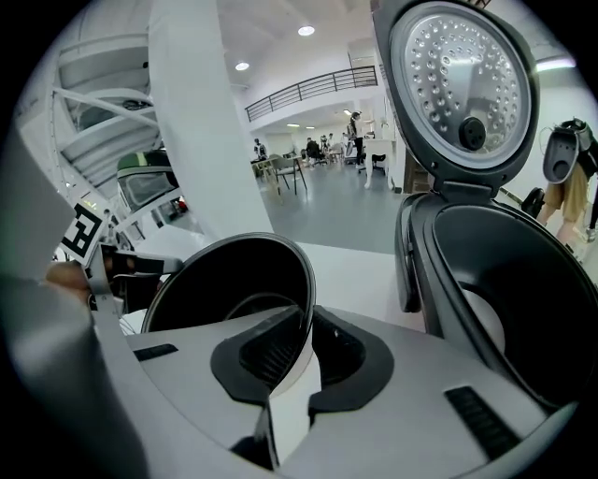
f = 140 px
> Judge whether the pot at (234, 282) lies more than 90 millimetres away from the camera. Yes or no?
Yes
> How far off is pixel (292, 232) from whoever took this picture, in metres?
1.649 metres
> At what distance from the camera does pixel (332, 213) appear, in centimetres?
180.6 centimetres
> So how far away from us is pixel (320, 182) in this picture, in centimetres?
293.7 centimetres
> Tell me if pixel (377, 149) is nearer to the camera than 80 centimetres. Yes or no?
No
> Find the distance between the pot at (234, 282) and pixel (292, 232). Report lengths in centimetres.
148.4 centimetres
